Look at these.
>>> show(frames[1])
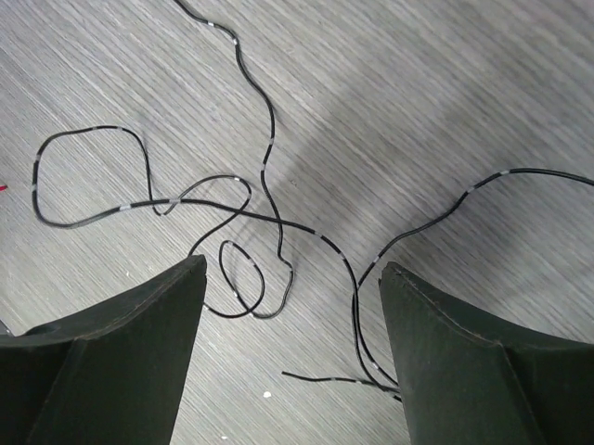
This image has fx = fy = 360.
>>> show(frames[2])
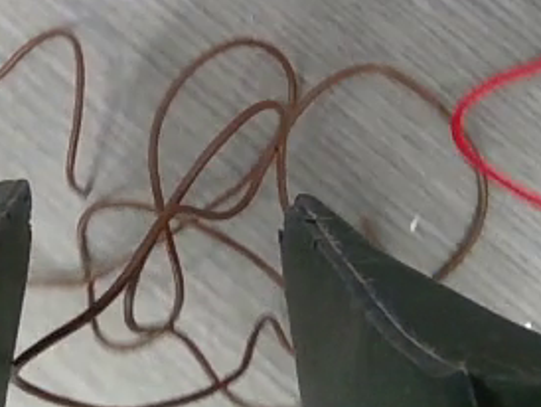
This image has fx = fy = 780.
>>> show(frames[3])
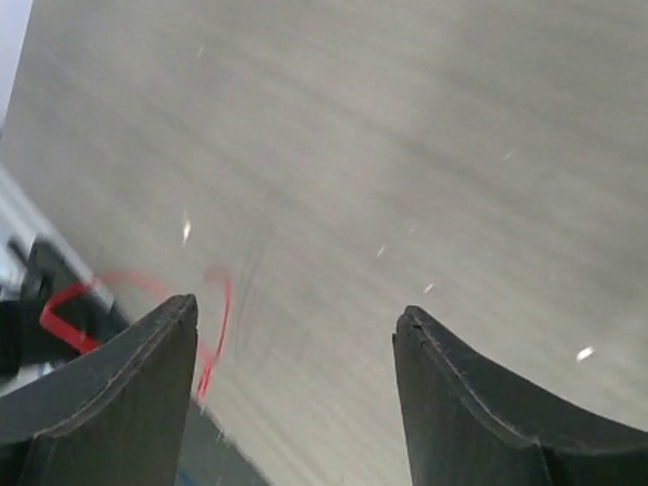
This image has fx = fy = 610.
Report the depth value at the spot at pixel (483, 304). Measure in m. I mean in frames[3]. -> 0.294
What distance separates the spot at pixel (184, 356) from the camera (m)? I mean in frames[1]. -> 0.122
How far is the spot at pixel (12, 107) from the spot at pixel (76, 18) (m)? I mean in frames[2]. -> 0.030
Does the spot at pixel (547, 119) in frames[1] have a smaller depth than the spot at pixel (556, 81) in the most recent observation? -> yes
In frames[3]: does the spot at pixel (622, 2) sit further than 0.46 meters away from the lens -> no
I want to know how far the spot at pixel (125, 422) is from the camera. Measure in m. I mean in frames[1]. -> 0.082
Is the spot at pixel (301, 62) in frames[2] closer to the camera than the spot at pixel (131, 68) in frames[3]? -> yes
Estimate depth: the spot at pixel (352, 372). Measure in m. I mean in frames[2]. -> 0.100
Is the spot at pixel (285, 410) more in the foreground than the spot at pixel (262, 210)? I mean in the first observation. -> no
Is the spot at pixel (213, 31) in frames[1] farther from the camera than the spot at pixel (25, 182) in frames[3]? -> no
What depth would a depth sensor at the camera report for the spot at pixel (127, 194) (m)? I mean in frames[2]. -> 0.196
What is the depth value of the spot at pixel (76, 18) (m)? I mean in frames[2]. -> 0.185
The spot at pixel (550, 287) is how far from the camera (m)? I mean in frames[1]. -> 0.132
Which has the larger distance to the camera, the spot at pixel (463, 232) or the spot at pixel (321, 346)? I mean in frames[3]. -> spot at pixel (321, 346)
